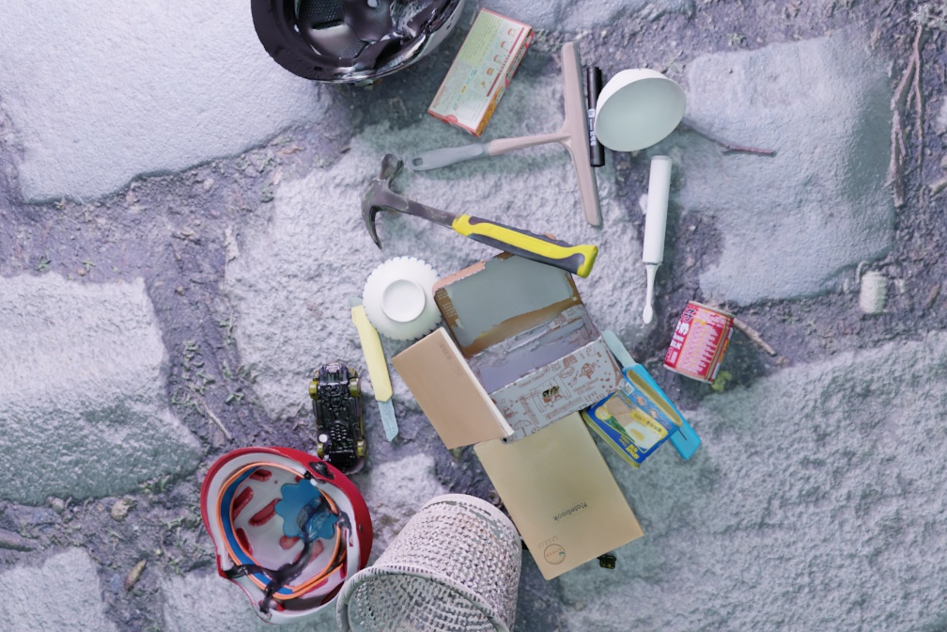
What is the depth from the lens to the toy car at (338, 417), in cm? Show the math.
Edge pixels: (333, 362), (345, 474)
Physical size across the line of sight: about 15.5 cm
Apparent size = sqrt((345 - 333)^2 + (474 - 362)^2) = 113 px
Focal length: about 860 px
Distance from the camera = focal length * physical size / apparent size = 860 * 15.5 / 113 = 118.0 cm
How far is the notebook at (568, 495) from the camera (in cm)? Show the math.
Edge pixels: (530, 435), (596, 558)
Physical size across the line of sight: about 18.6 cm
Apparent size = sqrt((596 - 530)^2 + (558 - 435)^2) = 140 px
Distance from the camera = focal length * physical size / apparent size = 860 * 18.6 / 140 = 114.3 cm
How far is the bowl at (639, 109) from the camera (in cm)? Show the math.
Edge pixels: (595, 109), (685, 109)
Physical size across the line of sight: about 11.6 cm
Apparent size = 685 - 595 = 90 px
Distance from the camera = focal length * physical size / apparent size = 860 * 11.6 / 90 = 110.8 cm
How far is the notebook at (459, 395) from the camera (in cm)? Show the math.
Edge pixels: (417, 341), (482, 442)
Physical size across the line of sight: about 15.3 cm
Apparent size = sqrt((482 - 417)^2 + (442 - 341)^2) = 120 px
Distance from the camera = focal length * physical size / apparent size = 860 * 15.3 / 120 = 109.7 cm
